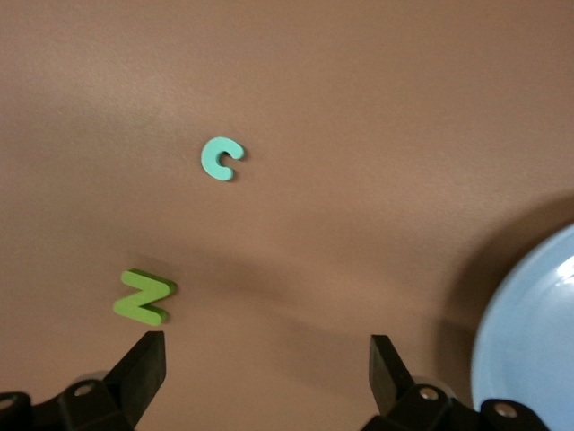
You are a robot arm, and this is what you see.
Question: If only the left half of the picture were kept, would the green zigzag letter be cropped out?
Answer: no

Question: Holding the gripper still, which way must the green zigzag letter be shifted, left or right as the camera sees it, to end up at the gripper?
Answer: right

Question: With pixel columns counted from the left edge, is the blue plate at (523, 355)'s column minus the centre column positive or negative?
Answer: positive

